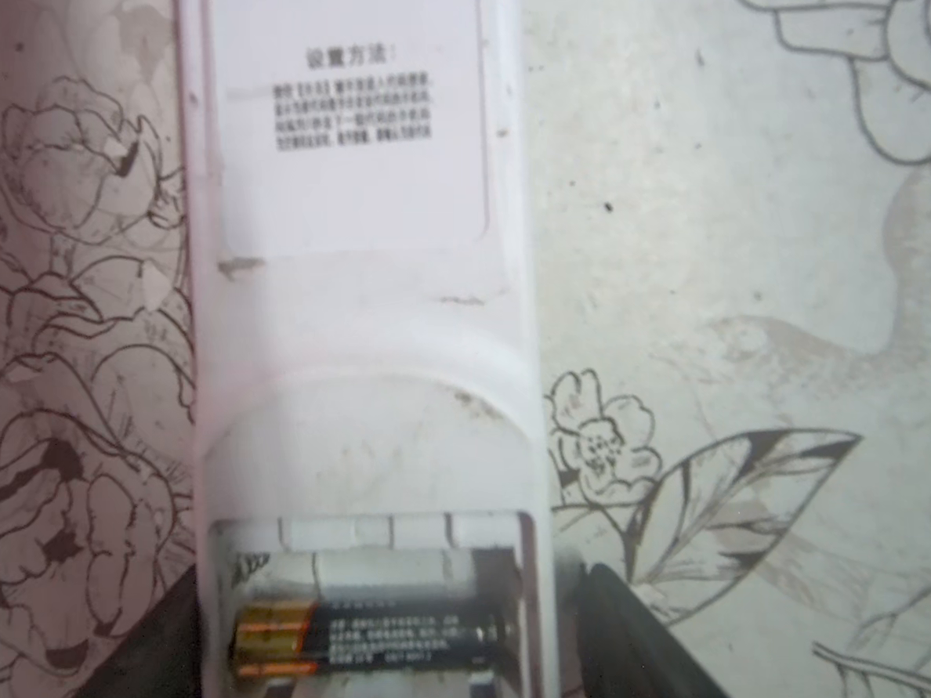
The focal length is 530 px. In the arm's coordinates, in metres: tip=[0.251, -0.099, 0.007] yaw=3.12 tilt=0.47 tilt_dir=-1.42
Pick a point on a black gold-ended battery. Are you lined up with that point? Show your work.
Black gold-ended battery: pixel (295, 640)
Where the gripper would land: (393, 600)
Offset right in the image: about -0.014 m
Offset up in the image: about 0.003 m
Image right, in the arm's axes = (cos(yaw), sin(yaw)) = (cos(3.12), sin(3.12)) = (-1.000, 0.022)
Image up, in the arm's axes = (-sin(yaw), cos(yaw)) = (-0.022, -1.000)
Move = offset right * image right + offset up * image up = -0.014 * (-1.000, 0.022) + 0.003 * (-0.022, -1.000) = (0.014, -0.003) m
New position = tip + move = (0.251, -0.099) + (0.014, -0.003) = (0.265, -0.102) m
Length of the move = sqrt(0.014^2 + (-0.003)^2) = 0.014 m
Lined up (within 0.02 m)? 0.014 < 0.02, so yes
